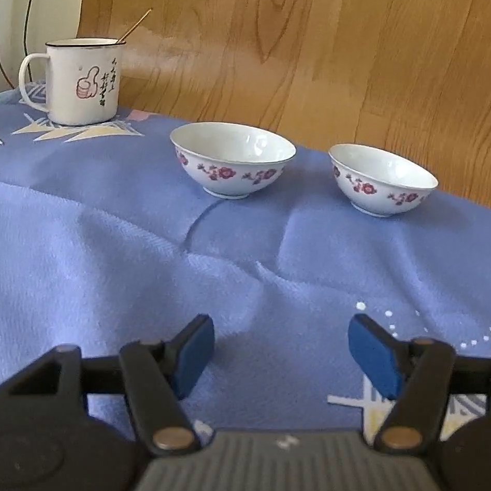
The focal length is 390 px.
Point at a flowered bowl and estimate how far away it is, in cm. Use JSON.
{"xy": [382, 184], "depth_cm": 26.7}
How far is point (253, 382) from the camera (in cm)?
15.0
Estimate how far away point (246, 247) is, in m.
0.229
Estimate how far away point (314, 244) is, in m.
0.246
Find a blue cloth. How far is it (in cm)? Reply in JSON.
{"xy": [14, 235], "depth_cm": 18.2}
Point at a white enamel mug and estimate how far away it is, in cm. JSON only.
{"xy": [83, 70], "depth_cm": 31.9}
